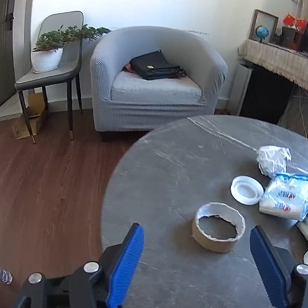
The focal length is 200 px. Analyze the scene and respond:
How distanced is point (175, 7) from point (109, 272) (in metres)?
1.632

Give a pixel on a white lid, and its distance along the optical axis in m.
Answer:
(246,190), 0.226 m

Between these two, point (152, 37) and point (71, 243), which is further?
point (152, 37)

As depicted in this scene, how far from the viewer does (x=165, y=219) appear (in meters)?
0.195

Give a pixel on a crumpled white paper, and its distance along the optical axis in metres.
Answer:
(273,158), 0.238 metres

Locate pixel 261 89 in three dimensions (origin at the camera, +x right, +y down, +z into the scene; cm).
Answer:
(81.5, -52.9, 138.1)

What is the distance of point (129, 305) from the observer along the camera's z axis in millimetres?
125

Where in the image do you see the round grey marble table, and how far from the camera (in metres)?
[171, 168], 0.258 metres

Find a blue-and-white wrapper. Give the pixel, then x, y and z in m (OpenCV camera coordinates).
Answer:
(285, 196), at (0.143, 0.045, 0.186)

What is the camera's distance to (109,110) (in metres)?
1.037

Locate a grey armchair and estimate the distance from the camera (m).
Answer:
[158, 82], 1.073 m

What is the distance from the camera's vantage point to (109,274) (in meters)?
0.071

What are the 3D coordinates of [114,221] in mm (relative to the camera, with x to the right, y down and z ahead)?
(-41, 65, 190)

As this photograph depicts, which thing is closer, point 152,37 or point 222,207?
point 222,207

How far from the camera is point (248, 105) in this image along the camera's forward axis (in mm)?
1467

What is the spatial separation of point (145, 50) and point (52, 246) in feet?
4.195

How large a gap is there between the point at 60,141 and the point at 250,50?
1.542m

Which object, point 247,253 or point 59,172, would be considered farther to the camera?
point 59,172

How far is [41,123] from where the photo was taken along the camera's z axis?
54.05 inches

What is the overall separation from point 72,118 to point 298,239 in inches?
49.89

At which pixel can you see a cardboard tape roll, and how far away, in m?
[219, 231], 0.182 m

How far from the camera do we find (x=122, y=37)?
3.815 ft

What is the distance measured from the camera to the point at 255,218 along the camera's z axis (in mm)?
194
